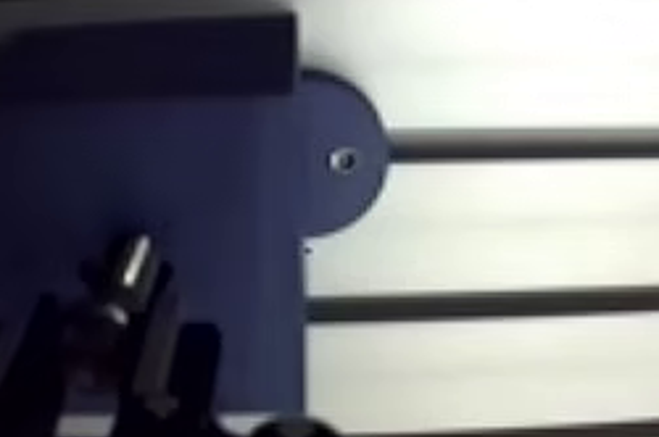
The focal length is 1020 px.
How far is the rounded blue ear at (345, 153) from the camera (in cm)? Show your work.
Real size: about 3.8 cm
Edges: (341, 80), (350, 222)
Size in the image = sqrt((350 - 341)^2 + (222 - 80)^2) = 142 px
Depth = focal length * real size / size in the image = 1020 * 3.8 / 142 = 27.3 cm
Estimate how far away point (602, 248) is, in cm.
28.3
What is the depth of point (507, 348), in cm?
29.8
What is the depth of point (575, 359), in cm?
29.9
